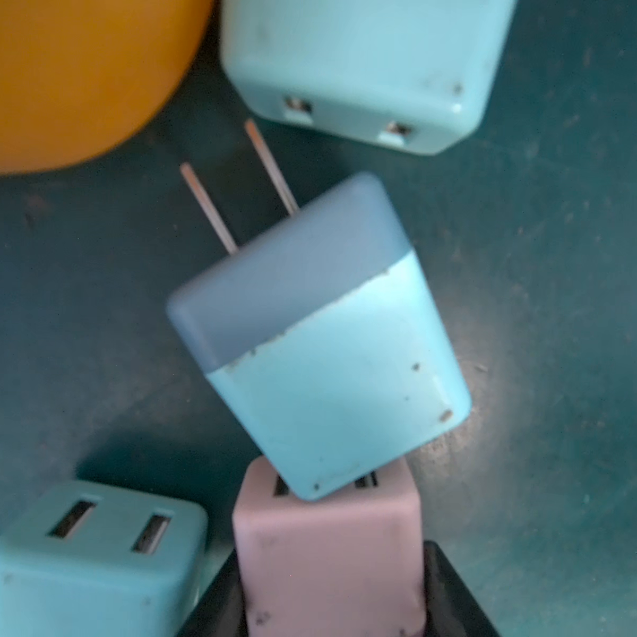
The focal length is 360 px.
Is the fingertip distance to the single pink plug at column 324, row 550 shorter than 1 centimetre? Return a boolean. False
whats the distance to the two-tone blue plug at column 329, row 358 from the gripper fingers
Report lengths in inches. About 2.3 inches.
